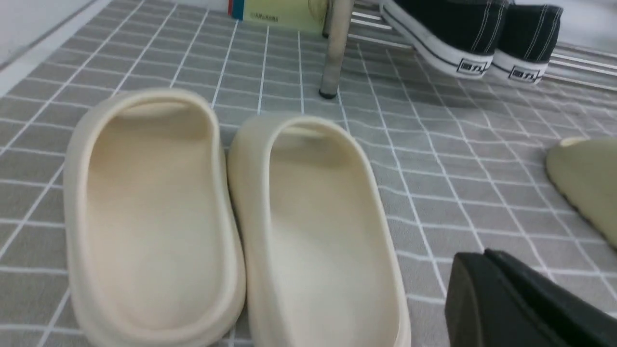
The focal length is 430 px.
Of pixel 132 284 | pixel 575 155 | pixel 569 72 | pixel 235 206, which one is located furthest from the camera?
pixel 569 72

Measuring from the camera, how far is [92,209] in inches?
10.12

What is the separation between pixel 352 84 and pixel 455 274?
18.75 inches

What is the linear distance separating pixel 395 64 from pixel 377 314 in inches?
19.10

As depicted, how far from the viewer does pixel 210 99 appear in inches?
18.02

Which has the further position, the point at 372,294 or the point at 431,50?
the point at 431,50

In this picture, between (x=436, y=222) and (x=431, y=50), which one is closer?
(x=436, y=222)

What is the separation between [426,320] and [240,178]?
0.151 metres

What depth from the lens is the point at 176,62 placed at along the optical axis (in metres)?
0.511

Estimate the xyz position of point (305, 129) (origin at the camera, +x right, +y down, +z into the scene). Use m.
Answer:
(-0.004, -0.037, 0.322)

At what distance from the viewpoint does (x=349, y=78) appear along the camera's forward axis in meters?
0.579

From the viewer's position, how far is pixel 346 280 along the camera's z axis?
272 millimetres

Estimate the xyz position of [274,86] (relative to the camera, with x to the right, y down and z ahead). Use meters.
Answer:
(-0.043, -0.110, 0.515)

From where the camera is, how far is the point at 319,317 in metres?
0.248

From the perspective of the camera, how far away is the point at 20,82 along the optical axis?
41.1 cm

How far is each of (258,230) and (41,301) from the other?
0.122 meters

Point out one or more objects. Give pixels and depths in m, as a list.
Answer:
- shiny rack leg [335,48]: 0.496 m
- table [458,159]: 0.456 m

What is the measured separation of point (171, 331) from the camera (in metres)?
0.214
